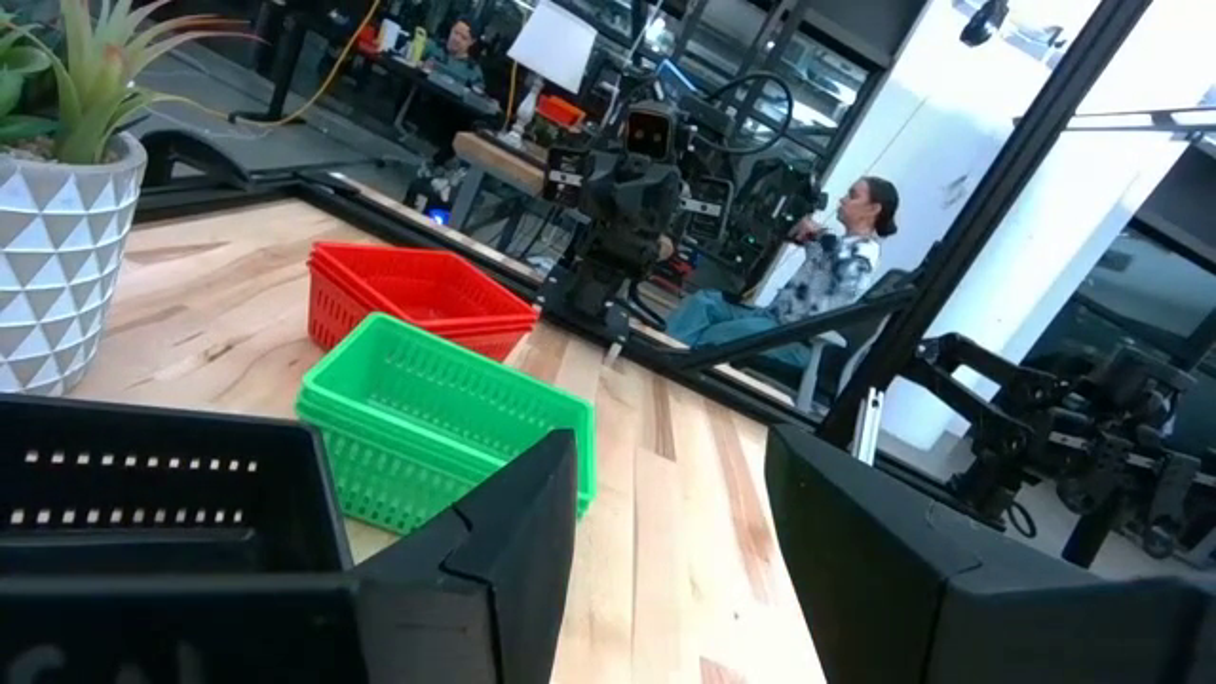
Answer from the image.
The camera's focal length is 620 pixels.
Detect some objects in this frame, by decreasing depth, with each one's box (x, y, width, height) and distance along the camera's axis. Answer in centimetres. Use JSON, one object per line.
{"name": "red plastic basket", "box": [312, 243, 228, 93], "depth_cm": 56.2}
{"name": "red plastic basket", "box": [308, 260, 226, 101], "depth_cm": 43.9}
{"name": "green plastic basket", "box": [296, 314, 299, 220], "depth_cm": 40.5}
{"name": "white geometric plant pot", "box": [0, 133, 146, 262], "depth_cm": 25.3}
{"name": "green potted plant", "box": [0, 0, 239, 395], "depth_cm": 24.5}
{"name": "black plastic basket", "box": [0, 395, 352, 181], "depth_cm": 23.3}

